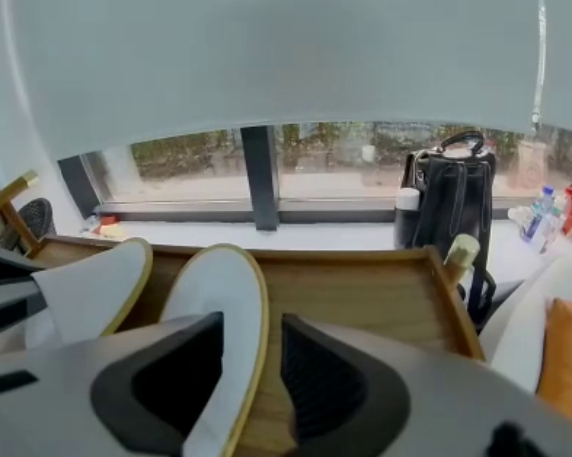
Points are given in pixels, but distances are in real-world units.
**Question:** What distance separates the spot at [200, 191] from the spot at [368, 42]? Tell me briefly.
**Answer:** approx 82.6 centimetres

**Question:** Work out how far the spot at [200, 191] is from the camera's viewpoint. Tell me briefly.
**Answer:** 92.0 centimetres or so.

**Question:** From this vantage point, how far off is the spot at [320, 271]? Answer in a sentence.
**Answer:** It's about 23.6 centimetres away.

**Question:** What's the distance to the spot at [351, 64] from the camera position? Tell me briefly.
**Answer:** Approximately 41.4 centimetres.

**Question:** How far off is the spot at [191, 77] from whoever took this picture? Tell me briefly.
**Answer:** Around 43.8 centimetres.

